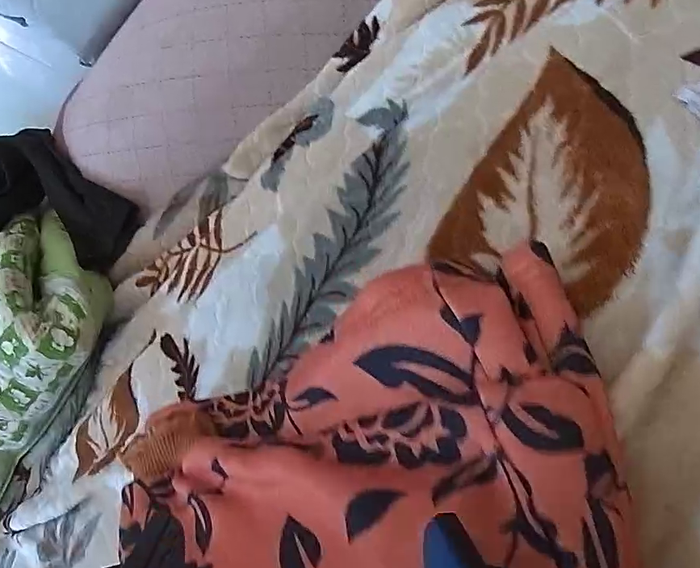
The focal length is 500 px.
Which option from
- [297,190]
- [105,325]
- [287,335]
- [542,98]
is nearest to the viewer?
[542,98]

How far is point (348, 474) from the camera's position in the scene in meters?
0.15

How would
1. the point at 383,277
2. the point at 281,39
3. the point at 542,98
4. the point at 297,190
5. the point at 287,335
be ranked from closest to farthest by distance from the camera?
the point at 383,277 → the point at 542,98 → the point at 287,335 → the point at 297,190 → the point at 281,39

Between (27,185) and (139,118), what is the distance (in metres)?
0.19

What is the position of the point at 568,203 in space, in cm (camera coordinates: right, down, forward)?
(9.6, -3.9, 20.3)

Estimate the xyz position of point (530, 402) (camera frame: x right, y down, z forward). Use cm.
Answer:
(5.4, 3.3, 13.7)

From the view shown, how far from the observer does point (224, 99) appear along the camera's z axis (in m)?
0.43

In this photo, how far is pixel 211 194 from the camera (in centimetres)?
46.3

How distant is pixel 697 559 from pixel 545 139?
0.634 ft

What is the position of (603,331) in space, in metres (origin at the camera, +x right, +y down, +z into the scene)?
(0.093, 0.013, 0.165)

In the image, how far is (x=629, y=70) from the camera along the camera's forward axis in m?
0.21

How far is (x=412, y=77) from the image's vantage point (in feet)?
1.08

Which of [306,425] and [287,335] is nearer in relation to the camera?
[306,425]

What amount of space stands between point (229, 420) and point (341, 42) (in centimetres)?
33.3

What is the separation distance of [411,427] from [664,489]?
88 mm

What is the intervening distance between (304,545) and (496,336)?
9.6cm

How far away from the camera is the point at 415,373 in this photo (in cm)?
17.8

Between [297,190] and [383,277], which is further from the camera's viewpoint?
[297,190]

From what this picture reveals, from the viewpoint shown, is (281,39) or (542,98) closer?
(542,98)

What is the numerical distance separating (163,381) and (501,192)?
0.919 feet

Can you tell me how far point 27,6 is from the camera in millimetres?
441

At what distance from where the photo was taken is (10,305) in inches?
16.39

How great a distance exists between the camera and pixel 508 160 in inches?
9.35
